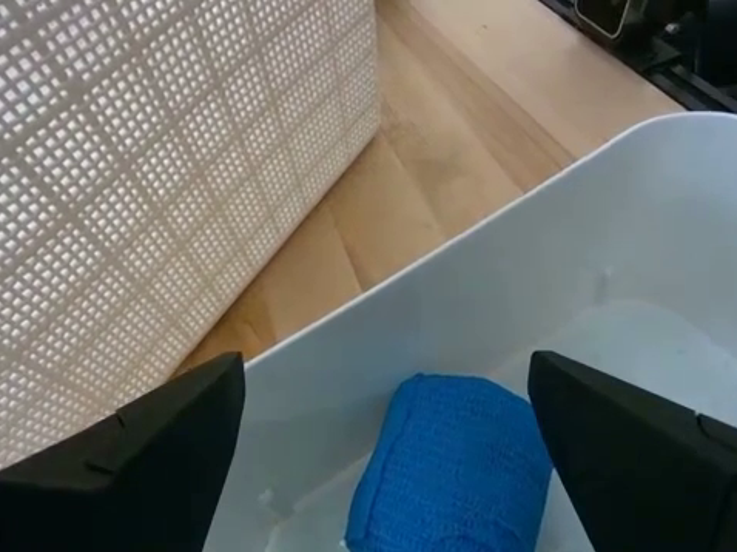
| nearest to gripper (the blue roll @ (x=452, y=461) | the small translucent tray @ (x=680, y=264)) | The blue roll |
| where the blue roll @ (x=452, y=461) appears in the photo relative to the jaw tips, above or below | Below |
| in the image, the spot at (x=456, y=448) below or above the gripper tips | Below |
